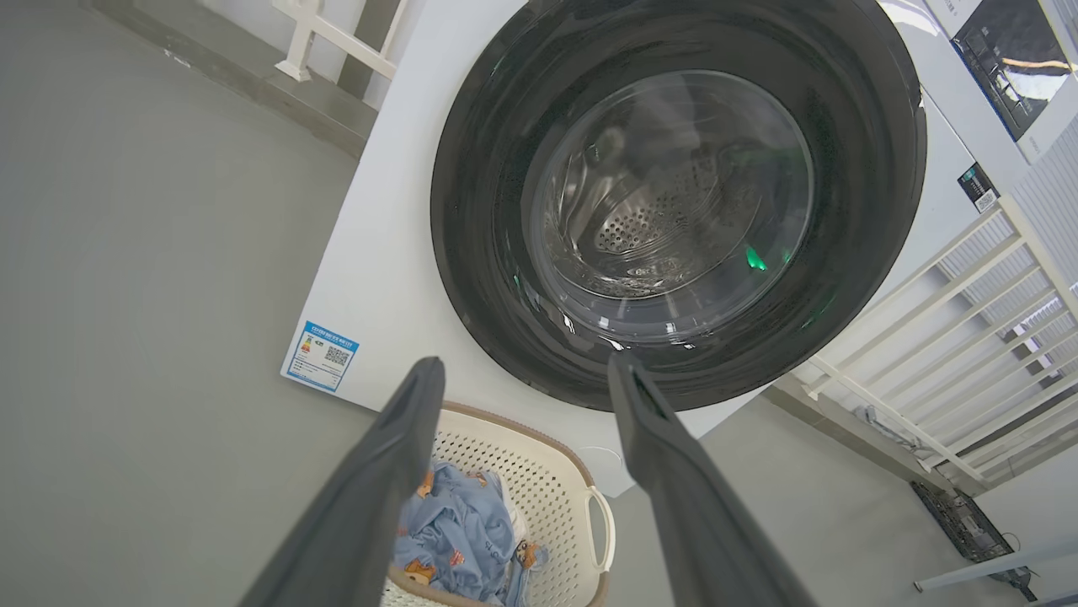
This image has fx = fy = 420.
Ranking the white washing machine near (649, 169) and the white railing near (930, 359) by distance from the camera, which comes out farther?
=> The white railing.
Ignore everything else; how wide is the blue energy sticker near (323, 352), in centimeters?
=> Around 6.4 centimeters.
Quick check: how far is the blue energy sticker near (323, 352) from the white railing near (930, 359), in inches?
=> Around 86.2 inches.
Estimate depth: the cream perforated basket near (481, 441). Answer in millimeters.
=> Around 560 millimeters.
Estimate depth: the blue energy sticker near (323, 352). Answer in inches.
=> Around 20.1 inches.
